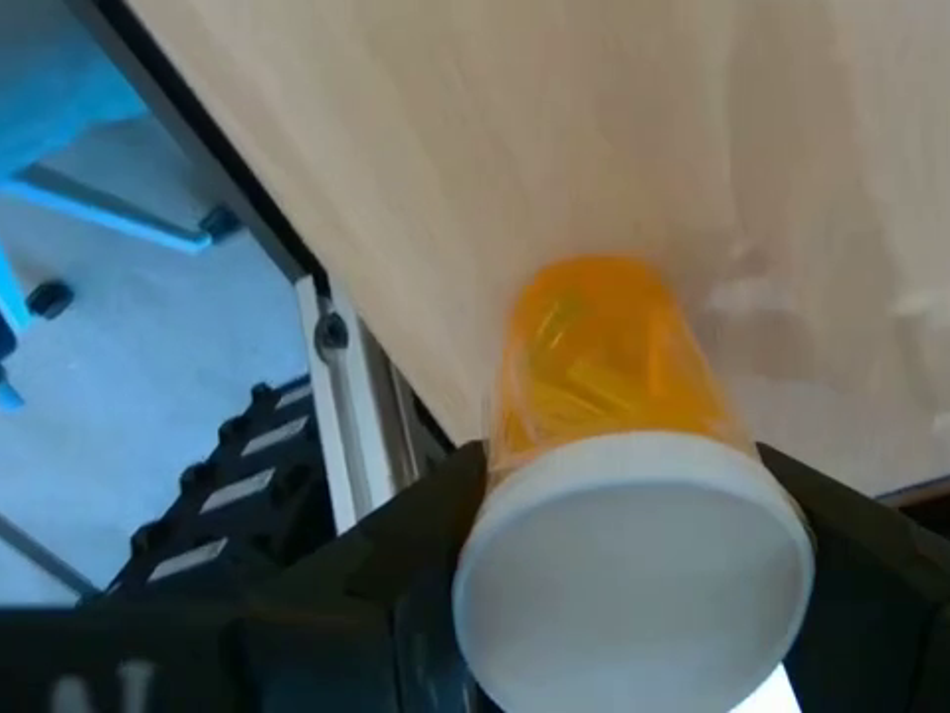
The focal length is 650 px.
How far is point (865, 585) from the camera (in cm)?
7.2
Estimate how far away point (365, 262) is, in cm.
12.7
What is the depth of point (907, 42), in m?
0.100
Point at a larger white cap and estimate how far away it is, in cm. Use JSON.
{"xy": [634, 587], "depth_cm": 7.2}
